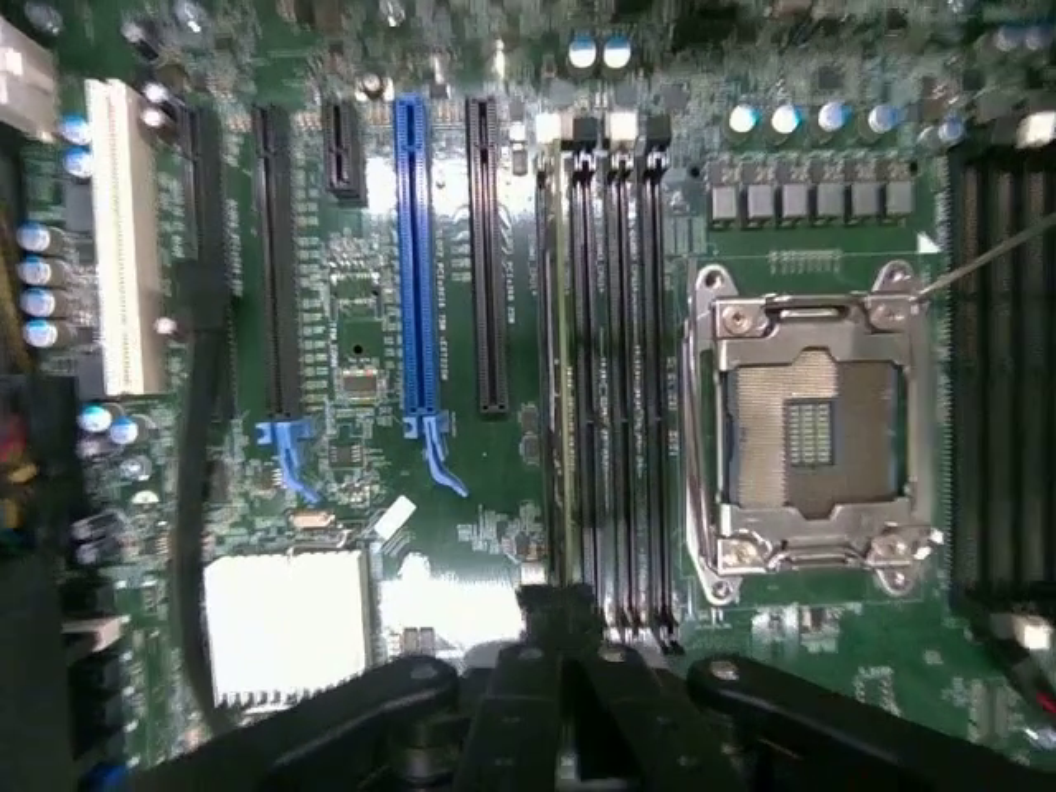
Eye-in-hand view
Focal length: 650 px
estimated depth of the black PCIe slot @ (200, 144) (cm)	18.6
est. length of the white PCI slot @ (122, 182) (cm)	8.6
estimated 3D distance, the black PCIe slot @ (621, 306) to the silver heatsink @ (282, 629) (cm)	13.9
